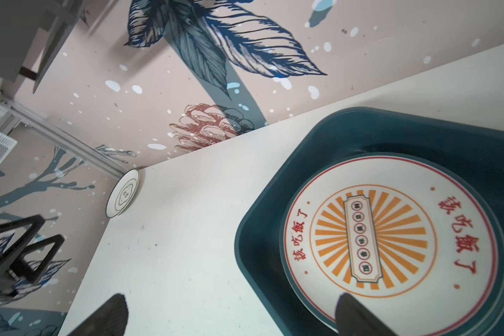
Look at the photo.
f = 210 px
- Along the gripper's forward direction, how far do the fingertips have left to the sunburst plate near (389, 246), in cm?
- About 9.4 cm along the axis.
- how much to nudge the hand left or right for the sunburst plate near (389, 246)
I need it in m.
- About 0.154 m to the right, I think.
